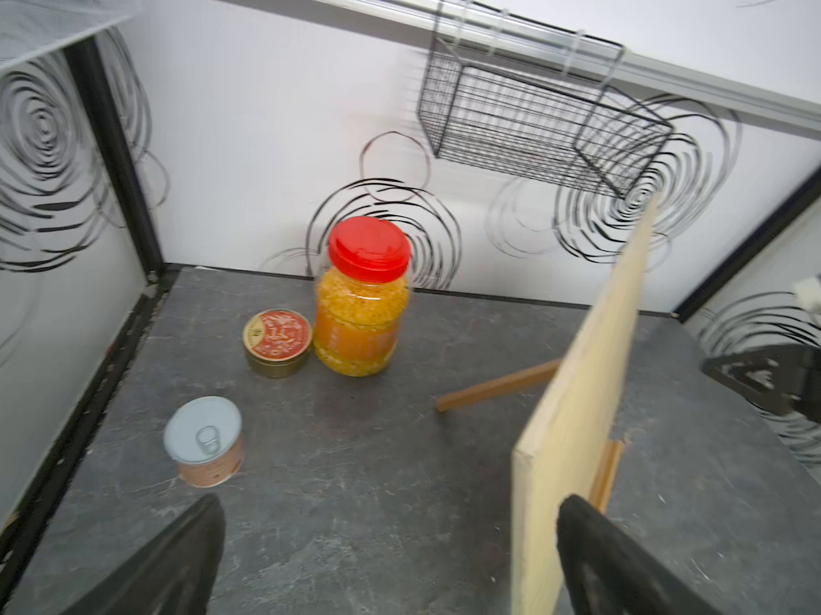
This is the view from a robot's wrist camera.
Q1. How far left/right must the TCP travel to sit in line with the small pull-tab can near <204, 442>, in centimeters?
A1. Roughly 20.3cm left for the small pull-tab can near <204, 442>.

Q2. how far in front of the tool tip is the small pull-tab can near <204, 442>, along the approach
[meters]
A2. 0.211m ahead.

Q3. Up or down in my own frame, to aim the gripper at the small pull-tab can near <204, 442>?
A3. In the end effector's frame, pointing straight at the small pull-tab can near <204, 442> requires the gripper to move down.

